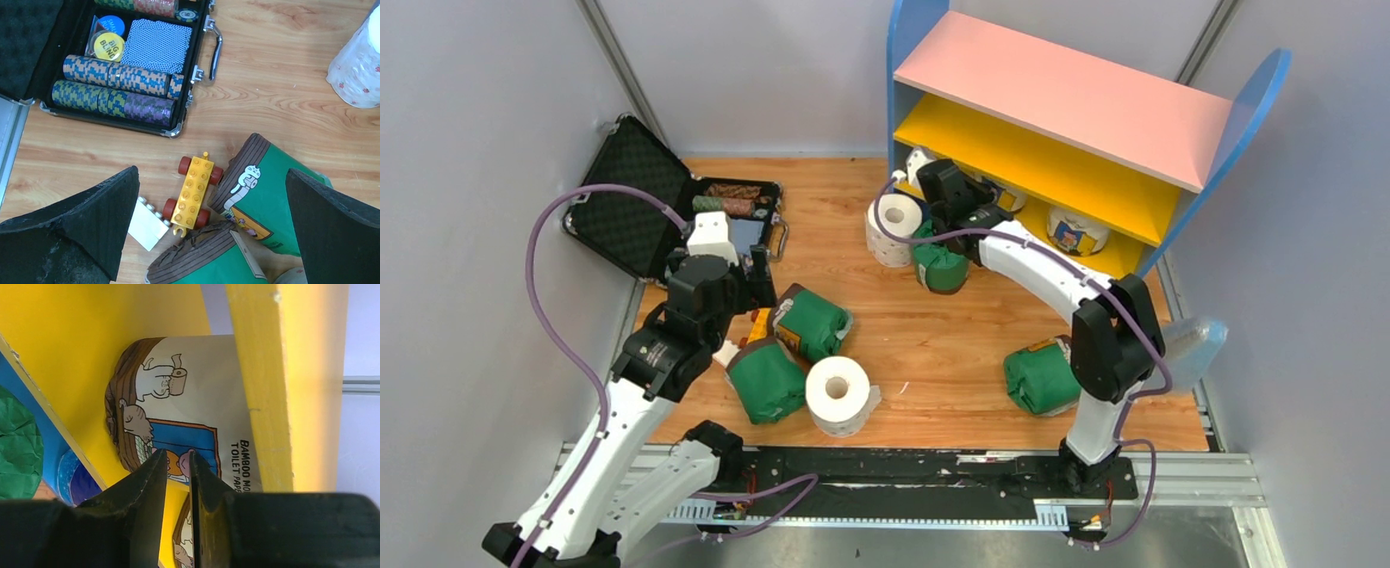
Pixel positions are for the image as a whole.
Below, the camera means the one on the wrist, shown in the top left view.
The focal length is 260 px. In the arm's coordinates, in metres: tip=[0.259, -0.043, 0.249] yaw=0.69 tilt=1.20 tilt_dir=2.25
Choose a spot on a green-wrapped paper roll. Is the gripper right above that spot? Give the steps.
Green-wrapped paper roll: at (267, 201)
Going straight down, the gripper lands at: (208, 200)
Offset right in the picture ≈ 0.065 m
Offset up in the picture ≈ -0.003 m
Picture right, in the arm's axes = (cos(yaw), sin(yaw)) = (cos(0.69), sin(0.69)) = (0.771, 0.637)
Picture up, in the arm's axes = (-sin(yaw), cos(yaw)) = (-0.637, 0.771)
Move = offset right · picture right + offset up · picture up = 0.065 · (0.771, 0.637) + (-0.003) · (-0.637, 0.771) = (0.052, 0.039) m
New position = tip + move = (0.259, -0.043) + (0.052, 0.039) = (0.311, -0.004) m
Length of the move = √(0.052² + 0.039²) = 0.065 m
Lined up (within 0.02 m)? 0.065 ≥ 0.02, so no
